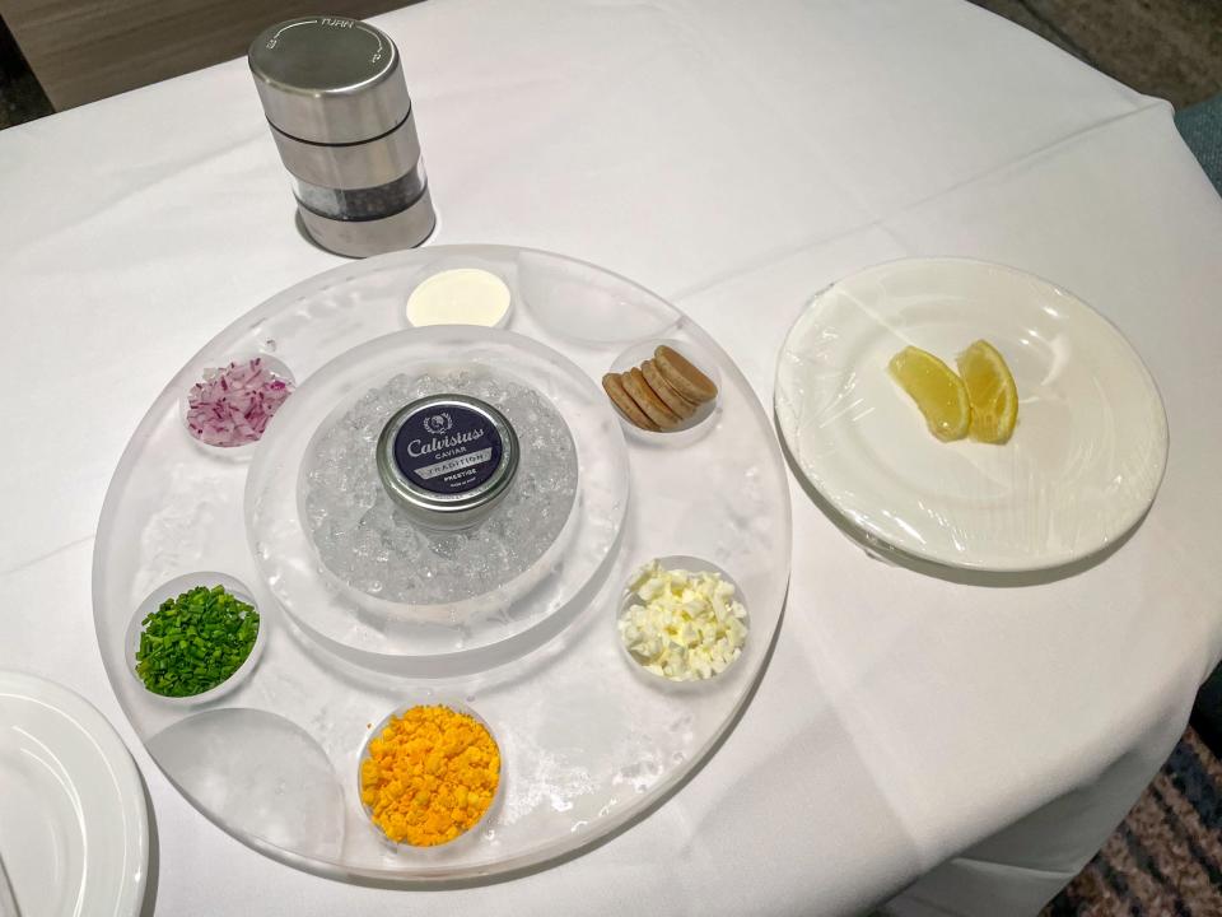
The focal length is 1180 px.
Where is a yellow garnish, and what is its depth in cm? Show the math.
Position in the image: (429, 776)
Edges: (379, 827), (480, 724)
Size in pixels = √((480 − 379)² + (827 − 724)²) = 144 px
True size ≈ 5.2 cm
Distance = focal length × true size / size in pixels = 1180 × 5.2 / 144 = 42.6 cm
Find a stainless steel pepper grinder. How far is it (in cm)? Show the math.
Position in the image: (345, 133)
Edges: (299, 18), (391, 250)
Size in pixels = √((391 − 299)² + (250 − 18)²) = 250 px
True size ≈ 11.0 cm
Distance = focal length × true size / size in pixels = 1180 × 11.0 / 250 = 51.9 cm
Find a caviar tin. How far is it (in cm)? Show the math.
Position in the image: (447, 460)
Edges: (378, 473), (517, 447)
Size in pixels = √((517 − 378)² + (473 − 447)²) = 141 px
True size ≈ 5.7 cm
Distance = focal length × true size / size in pixels = 1180 × 5.7 / 141 = 47.7 cm
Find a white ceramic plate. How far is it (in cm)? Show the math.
Position in the image: (968, 480)
Edges: (780, 354), (1158, 476)
Size in pixels = √((1158 − 780)² + (476 − 354)²) = 397 px
True size ≈ 17.2 cm
Distance = focal length × true size / size in pixels = 1180 × 17.2 / 397 = 51.1 cm
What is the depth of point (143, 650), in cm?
45.1
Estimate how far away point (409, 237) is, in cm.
58.7
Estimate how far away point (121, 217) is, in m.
0.600
